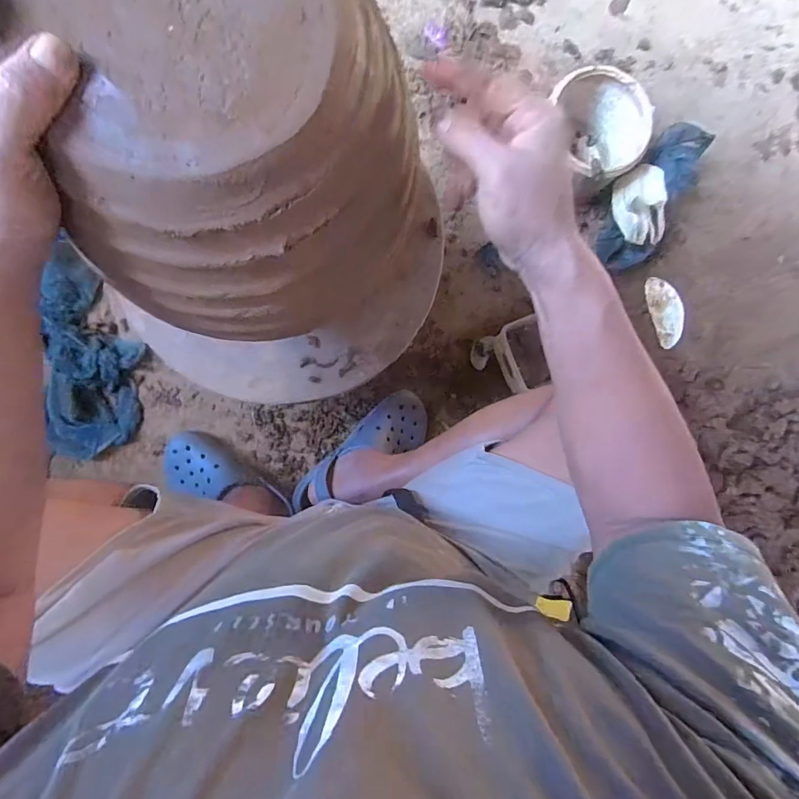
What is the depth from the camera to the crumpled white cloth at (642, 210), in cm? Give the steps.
Edges: (641, 163), (641, 246)
Physical size parallel to the image plane ≈ 14.7 cm
Apparent size = 246 - 163 = 83 px
Focal length ≈ 440 px
Distance from the camera = focal length × physical size / apparent size = 440 × 14.7 / 83 = 77.9 cm
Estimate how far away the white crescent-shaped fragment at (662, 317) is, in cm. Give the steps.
Edges: (650, 277), (674, 347)
Physical size parallel to the image plane ≈ 14.7 cm
Apparent size = √((674 - 650)² + (347 - 277)²) = 74 px
Distance from the camera = focal length × physical size / apparent size = 440 × 14.7 / 74 = 87.4 cm
